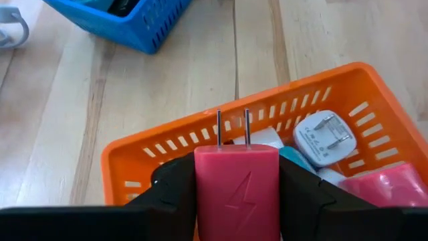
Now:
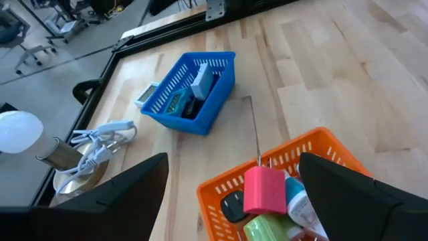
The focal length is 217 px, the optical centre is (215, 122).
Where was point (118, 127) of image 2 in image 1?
out of view
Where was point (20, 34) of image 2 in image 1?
out of view
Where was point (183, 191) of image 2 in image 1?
[105, 143]
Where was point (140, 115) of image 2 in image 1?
[42, 3]
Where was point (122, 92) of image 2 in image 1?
out of view
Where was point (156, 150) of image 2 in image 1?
[66, 67]
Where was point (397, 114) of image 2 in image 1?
out of view
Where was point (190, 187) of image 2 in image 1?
[118, 139]
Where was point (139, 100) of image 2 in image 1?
out of view
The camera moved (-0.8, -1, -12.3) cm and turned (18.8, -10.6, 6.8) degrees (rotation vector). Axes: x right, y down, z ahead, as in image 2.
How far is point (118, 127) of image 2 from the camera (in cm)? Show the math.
In image 1: out of view, so can't triangulate
Estimated depth ≈ 37.1 cm
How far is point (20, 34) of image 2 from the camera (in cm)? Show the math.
In image 1: out of view, so can't triangulate
Estimated depth ≈ 334.9 cm
